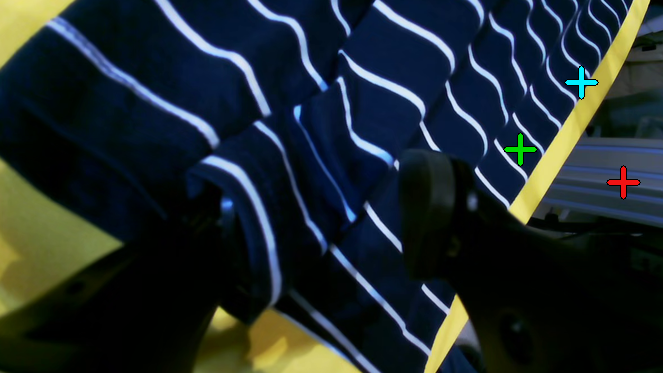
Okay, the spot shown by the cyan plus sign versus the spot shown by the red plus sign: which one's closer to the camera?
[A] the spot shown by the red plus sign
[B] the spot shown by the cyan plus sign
[B] the spot shown by the cyan plus sign
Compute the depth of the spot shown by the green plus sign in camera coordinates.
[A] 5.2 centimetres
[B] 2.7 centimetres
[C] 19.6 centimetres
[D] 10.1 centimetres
[C] 19.6 centimetres
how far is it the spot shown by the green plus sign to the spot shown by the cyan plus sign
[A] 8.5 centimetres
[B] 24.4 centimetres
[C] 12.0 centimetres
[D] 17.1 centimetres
[A] 8.5 centimetres
